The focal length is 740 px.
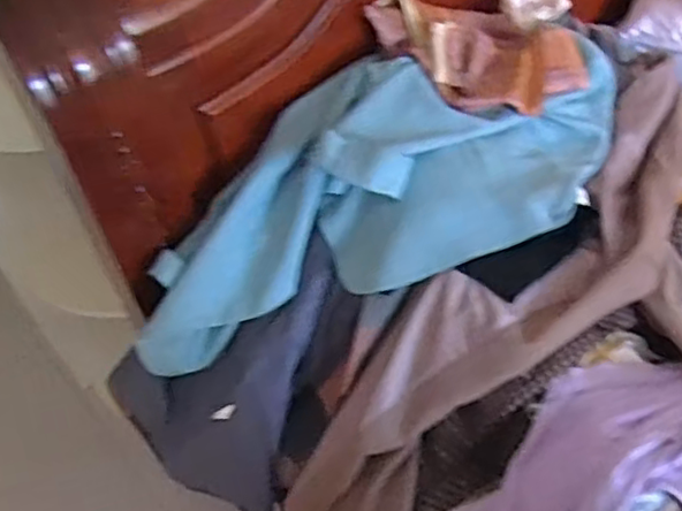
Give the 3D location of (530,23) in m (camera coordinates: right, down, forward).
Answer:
(0.283, -0.347, 1.092)

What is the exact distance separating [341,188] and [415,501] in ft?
1.345

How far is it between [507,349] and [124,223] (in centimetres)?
50.8

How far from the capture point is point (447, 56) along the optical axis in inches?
39.22

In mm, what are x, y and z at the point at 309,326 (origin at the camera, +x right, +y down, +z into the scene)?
(-42, 95, 997)

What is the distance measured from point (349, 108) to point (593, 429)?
0.508m

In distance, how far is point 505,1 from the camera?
1119 mm

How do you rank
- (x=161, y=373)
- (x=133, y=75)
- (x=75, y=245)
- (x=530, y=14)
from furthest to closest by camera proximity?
1. (x=75, y=245)
2. (x=530, y=14)
3. (x=161, y=373)
4. (x=133, y=75)

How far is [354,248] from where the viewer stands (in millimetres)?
963

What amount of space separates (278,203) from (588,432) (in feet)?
1.591

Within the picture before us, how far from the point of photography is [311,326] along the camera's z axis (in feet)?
3.271

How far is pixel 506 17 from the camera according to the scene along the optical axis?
1.130 metres

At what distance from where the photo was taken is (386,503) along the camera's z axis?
3.054ft

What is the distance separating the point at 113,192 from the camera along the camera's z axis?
946 mm

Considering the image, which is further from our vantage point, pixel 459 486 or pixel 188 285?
pixel 188 285

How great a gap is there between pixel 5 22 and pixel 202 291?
0.401 m

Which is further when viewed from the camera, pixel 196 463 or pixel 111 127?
pixel 196 463

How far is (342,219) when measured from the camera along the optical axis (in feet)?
3.205

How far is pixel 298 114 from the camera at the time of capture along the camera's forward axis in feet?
3.304

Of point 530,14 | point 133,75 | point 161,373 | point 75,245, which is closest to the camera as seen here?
point 133,75

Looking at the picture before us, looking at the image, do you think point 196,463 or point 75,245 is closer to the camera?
point 196,463

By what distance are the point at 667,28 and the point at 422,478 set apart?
0.918 meters

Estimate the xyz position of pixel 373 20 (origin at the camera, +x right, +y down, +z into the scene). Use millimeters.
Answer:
(46, -331, 1037)
